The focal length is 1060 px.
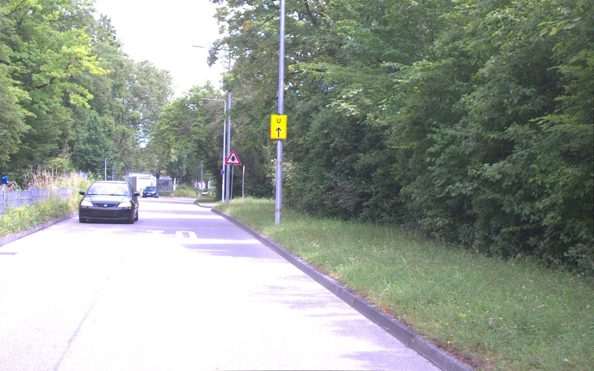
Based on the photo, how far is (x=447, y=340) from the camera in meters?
8.58

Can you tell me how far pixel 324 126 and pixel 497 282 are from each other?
586 inches

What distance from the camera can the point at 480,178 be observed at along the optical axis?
17.2 meters

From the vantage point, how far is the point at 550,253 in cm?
1509

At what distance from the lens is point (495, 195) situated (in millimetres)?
16036

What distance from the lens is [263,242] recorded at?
78.9ft

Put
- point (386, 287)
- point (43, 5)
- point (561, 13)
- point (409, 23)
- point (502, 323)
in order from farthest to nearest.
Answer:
point (43, 5) > point (409, 23) > point (561, 13) > point (386, 287) > point (502, 323)

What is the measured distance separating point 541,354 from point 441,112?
1257 cm

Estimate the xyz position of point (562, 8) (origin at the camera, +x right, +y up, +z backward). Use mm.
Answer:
(3377, 2170, -13387)

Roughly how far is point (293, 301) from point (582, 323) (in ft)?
16.6

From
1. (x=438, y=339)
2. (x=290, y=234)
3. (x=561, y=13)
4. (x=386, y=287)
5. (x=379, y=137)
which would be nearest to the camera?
(x=438, y=339)

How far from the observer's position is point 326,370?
27.5 feet

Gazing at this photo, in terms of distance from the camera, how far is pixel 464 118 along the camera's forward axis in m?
17.9

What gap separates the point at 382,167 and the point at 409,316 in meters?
15.8

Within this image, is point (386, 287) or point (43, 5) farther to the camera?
point (43, 5)

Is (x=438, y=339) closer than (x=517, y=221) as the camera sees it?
Yes

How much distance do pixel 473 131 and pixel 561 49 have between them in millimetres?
3326

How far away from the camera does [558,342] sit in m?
7.84

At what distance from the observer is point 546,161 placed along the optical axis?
45.1 ft

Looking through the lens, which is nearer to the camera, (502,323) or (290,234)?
(502,323)

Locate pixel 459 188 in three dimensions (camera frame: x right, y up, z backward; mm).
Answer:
(2551, -103, -16406)

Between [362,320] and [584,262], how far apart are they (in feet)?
11.1

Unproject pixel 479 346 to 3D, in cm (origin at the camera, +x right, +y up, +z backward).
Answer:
(141, -126, -811)
